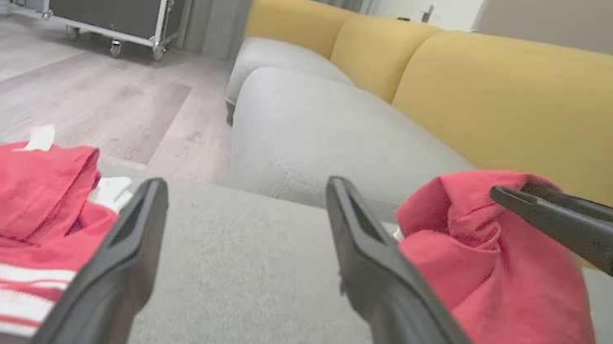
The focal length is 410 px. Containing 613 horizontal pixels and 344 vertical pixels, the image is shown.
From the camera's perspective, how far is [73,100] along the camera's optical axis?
1.538 metres

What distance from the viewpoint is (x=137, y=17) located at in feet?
7.642

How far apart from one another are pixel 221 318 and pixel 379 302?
201 mm

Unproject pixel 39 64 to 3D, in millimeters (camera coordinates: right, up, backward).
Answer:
(-1324, 538, -1829)

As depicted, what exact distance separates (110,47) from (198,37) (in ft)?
3.334

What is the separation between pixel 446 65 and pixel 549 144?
1.916ft

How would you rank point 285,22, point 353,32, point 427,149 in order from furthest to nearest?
point 285,22, point 353,32, point 427,149

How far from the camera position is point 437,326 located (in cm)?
7.7

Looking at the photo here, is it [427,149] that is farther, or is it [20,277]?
[427,149]

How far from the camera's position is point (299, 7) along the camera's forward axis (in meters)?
2.728

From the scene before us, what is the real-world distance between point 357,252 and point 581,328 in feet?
0.839

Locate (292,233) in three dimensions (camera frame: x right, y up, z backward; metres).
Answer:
(-0.014, -0.059, -0.397)

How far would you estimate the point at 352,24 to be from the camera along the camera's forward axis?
255.9 cm

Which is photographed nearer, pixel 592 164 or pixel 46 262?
pixel 46 262

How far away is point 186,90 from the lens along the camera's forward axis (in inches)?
86.39

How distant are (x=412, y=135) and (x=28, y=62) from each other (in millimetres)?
1838

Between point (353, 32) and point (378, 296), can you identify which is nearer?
point (378, 296)

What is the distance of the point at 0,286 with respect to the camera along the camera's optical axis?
207mm

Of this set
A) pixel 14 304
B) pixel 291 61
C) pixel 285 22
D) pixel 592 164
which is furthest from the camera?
pixel 285 22

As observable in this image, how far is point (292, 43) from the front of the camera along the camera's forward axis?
2.697 m

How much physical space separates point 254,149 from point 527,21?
132.9cm

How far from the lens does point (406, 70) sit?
1.726m

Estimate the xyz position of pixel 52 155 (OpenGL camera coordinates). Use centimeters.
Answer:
(-19.3, 1.2, -28.5)
